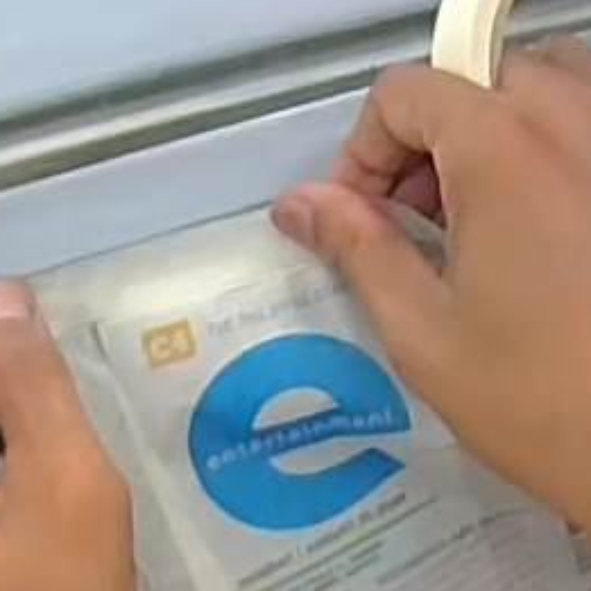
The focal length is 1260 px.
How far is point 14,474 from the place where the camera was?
30.9 centimetres

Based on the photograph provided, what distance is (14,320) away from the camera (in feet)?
1.10

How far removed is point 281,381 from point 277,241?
40 millimetres

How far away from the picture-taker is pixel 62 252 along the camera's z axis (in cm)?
35.0

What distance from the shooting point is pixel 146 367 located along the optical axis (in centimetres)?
35.8

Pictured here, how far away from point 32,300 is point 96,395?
3.4 centimetres

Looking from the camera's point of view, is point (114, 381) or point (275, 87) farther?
point (275, 87)

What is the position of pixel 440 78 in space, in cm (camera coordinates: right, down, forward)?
(3.7, -5.5, 31.5)

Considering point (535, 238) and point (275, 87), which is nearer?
point (535, 238)

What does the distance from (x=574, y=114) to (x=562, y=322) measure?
52 mm

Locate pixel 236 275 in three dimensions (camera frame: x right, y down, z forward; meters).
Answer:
(-0.017, -0.006, 0.359)

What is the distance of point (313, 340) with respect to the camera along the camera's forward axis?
1.187 feet

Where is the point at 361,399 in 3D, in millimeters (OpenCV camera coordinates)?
(19, 29, 365)

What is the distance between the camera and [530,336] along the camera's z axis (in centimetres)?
28.1

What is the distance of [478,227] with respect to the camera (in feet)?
0.96

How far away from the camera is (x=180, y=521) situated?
369mm

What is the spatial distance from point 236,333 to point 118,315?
0.03 m

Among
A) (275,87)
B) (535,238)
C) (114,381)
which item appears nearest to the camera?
(535,238)

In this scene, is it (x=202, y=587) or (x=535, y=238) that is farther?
(x=202, y=587)

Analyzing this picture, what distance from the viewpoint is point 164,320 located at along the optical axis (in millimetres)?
356

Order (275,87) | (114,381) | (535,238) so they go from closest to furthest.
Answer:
(535,238), (114,381), (275,87)
